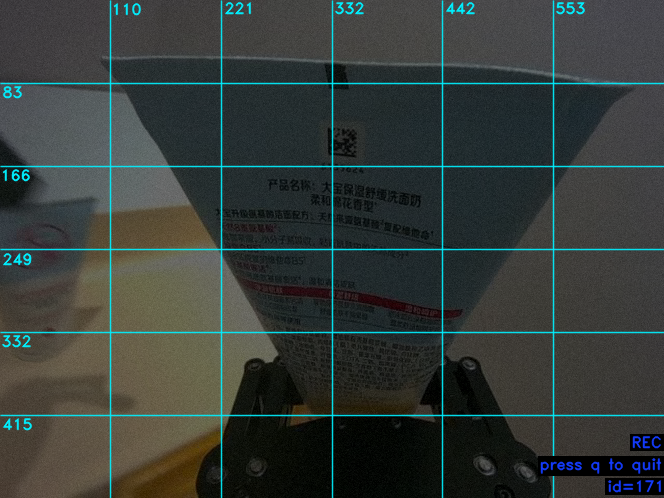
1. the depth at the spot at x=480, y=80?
approximately 5.5cm
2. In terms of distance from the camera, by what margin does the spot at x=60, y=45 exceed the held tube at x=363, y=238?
approximately 54.2cm
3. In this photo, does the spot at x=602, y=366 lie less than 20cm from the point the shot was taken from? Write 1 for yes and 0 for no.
0
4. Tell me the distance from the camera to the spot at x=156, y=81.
approximately 6.1cm
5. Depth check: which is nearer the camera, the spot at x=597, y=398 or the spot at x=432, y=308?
the spot at x=432, y=308
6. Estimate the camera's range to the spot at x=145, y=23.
approximately 64.4cm
